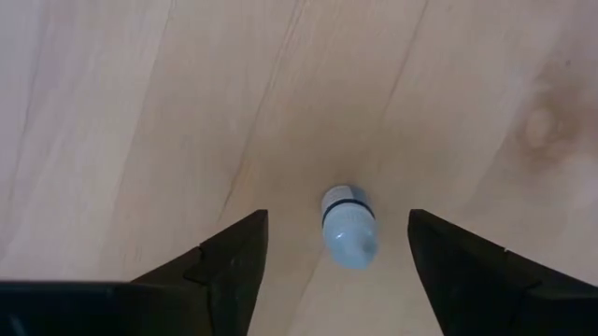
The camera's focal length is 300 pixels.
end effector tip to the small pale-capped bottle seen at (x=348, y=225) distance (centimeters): 1
